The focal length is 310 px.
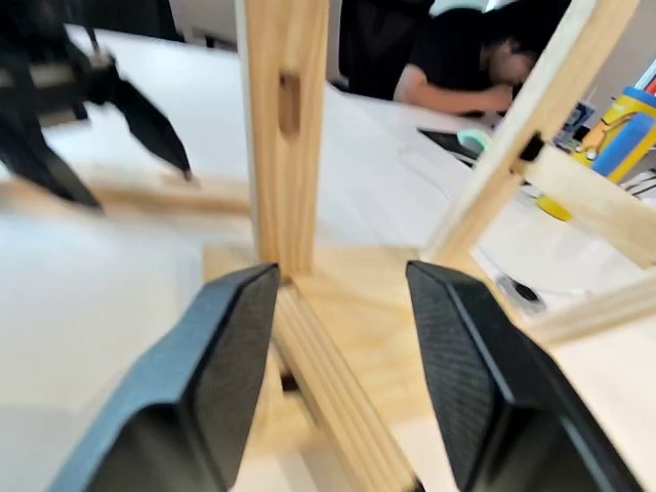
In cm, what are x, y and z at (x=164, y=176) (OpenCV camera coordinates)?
(-13.9, -7.0, 25.8)

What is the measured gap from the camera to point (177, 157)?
0.771ft

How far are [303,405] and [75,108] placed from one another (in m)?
0.224

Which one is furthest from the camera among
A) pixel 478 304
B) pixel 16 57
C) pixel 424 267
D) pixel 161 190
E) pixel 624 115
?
pixel 624 115

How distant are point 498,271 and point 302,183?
263 mm

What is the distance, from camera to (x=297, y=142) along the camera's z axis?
0.504 feet

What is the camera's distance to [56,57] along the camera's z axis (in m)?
0.169

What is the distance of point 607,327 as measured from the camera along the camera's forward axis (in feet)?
0.557

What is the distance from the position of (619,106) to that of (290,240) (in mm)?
551

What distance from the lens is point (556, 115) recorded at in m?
0.176

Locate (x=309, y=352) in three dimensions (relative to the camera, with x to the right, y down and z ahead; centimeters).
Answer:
(-1.2, 4.8, 16.2)

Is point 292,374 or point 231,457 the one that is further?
point 292,374

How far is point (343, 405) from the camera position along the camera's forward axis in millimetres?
146

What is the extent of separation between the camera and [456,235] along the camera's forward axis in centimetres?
23.7

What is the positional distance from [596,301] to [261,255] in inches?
7.54

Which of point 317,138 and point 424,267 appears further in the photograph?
point 317,138

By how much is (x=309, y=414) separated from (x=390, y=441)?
0.038 meters

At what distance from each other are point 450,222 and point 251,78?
0.169 m

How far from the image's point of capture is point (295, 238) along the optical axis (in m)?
0.189

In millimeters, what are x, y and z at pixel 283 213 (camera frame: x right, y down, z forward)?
(-28, -27, 176)

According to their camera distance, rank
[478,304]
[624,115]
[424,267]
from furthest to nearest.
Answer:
[624,115], [424,267], [478,304]

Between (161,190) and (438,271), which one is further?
(161,190)

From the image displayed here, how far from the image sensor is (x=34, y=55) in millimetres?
159
